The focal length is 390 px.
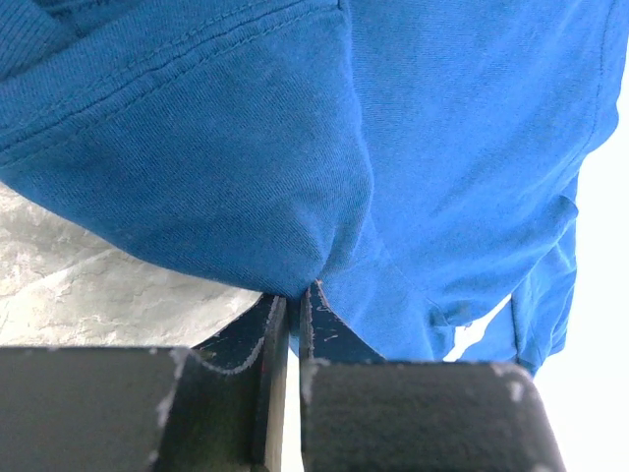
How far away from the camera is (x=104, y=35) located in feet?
0.29

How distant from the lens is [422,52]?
0.473ft

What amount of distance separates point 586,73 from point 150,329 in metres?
0.25

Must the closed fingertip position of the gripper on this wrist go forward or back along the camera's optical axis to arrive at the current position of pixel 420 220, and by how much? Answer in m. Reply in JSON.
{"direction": "forward", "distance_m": 0.044}

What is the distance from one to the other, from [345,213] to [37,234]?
0.10m

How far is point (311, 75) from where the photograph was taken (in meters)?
0.12

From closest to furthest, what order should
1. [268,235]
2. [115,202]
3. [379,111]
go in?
[115,202] < [268,235] < [379,111]

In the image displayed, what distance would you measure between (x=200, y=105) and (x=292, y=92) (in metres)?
0.03

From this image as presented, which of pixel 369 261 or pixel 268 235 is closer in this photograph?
pixel 268 235

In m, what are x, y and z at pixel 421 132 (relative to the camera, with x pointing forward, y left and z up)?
(0.166, -0.047, 0.046)

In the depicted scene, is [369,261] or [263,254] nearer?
[263,254]

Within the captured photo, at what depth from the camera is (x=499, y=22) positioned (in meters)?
0.16

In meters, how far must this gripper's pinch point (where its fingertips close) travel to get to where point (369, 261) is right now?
0.05

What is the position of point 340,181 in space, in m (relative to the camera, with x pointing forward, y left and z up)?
(0.134, -0.010, 0.020)

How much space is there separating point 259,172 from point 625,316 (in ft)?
2.20

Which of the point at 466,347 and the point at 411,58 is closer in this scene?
the point at 411,58

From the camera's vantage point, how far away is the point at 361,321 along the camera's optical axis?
0.647 ft

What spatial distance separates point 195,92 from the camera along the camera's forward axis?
0.339ft

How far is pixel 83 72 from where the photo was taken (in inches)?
3.55

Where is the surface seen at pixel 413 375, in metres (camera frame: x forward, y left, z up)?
(0.033, -0.009, -0.012)

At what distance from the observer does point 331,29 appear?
4.55 inches

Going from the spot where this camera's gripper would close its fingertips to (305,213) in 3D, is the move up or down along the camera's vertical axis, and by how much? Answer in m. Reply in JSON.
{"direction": "up", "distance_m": 0.026}

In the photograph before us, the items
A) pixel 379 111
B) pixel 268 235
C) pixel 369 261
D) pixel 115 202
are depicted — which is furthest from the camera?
pixel 369 261

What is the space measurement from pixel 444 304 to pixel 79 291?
196 mm

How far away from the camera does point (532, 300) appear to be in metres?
0.38

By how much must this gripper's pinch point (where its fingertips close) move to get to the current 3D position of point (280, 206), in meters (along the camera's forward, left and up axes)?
(-0.026, 0.005, 0.028)

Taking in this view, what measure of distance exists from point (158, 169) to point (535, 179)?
0.20m
